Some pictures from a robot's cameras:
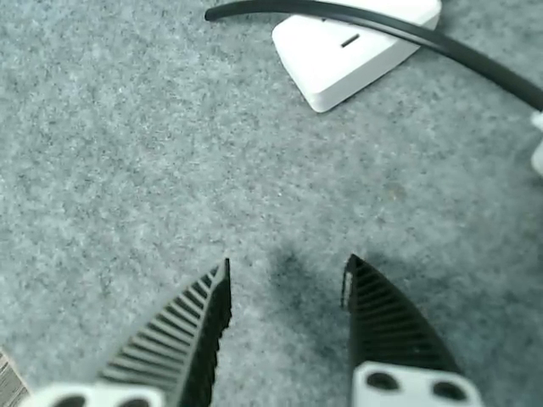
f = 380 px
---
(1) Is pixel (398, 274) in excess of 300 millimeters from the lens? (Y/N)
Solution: N.
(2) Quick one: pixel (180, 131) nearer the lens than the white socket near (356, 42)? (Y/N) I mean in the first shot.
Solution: N.
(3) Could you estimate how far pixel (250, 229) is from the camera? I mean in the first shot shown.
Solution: The z-distance from the camera to pixel (250, 229) is 146 millimeters.
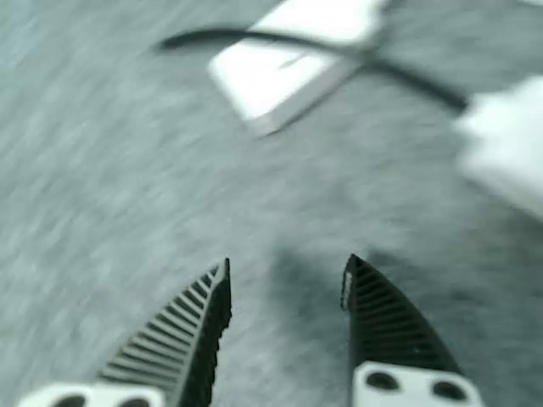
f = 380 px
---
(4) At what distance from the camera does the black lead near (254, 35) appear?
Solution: The black lead near (254, 35) appears at a camera distance of 132 millimeters.
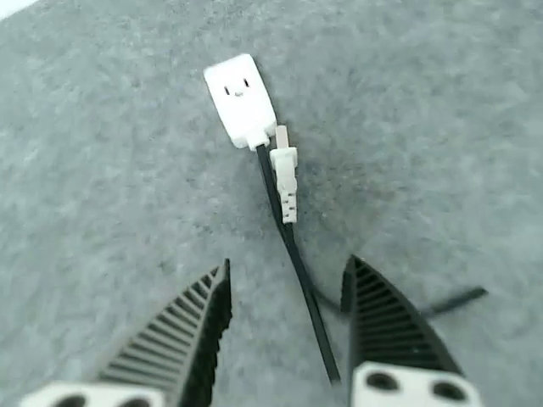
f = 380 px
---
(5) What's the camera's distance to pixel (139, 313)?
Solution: The camera sees pixel (139, 313) at a depth of 216 millimeters.
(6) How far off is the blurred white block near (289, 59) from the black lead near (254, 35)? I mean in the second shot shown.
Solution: The real-world distance between the black lead near (254, 35) and the blurred white block near (289, 59) is approximately 16 millimeters.
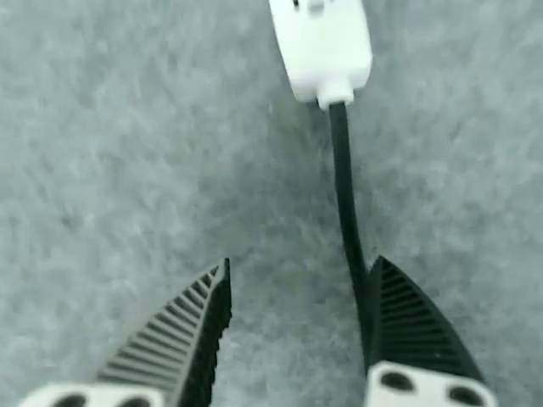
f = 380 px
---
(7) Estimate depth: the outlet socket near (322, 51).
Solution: The distance from the camera to the outlet socket near (322, 51) comes out to 127 millimeters.
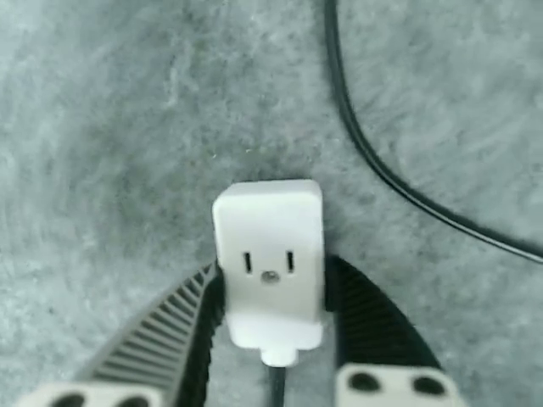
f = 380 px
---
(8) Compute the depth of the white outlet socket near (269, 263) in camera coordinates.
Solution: The scene depth at the white outlet socket near (269, 263) is 108 millimeters.
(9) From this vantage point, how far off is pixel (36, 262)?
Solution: From the viewpoint of this photo, pixel (36, 262) is 145 millimeters away.
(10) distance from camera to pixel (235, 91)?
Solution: The camera sees pixel (235, 91) at a depth of 118 millimeters.
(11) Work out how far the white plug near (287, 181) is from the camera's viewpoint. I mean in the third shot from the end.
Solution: The white plug near (287, 181) lies at roughly 206 millimeters from the camera.
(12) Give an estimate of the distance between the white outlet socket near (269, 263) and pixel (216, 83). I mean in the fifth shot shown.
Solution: The vector from the white outlet socket near (269, 263) to pixel (216, 83) has a length of 57 millimeters.
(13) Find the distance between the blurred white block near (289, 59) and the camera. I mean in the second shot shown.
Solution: The blurred white block near (289, 59) sits 128 millimeters from the camera.
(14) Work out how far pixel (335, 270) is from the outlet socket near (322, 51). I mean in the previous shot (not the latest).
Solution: Straight-line distance, pixel (335, 270) to the outlet socket near (322, 51): 76 millimeters.
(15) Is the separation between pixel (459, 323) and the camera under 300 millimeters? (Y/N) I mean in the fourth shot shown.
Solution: Y.
